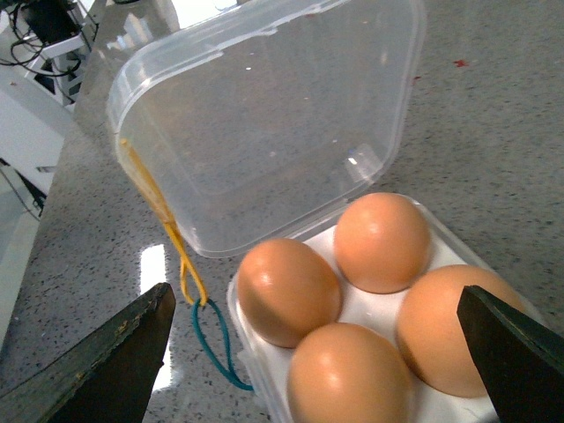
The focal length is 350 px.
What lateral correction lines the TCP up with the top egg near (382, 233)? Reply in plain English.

The arm's lateral step to align the jaws with the top egg near (382, 233) is 3.2 cm right.

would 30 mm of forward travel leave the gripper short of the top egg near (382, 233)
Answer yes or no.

Yes.

